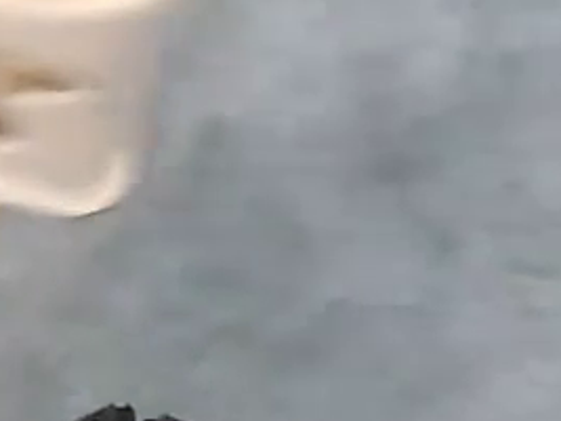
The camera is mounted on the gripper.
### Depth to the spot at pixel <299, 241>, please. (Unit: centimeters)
~28 centimeters

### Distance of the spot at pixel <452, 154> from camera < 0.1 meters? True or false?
false

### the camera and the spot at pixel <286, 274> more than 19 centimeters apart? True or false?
true

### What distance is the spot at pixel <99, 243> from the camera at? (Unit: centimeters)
~27 centimeters

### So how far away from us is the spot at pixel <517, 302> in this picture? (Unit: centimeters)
~30 centimeters

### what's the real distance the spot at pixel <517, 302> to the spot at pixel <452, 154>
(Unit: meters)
~0.05 meters

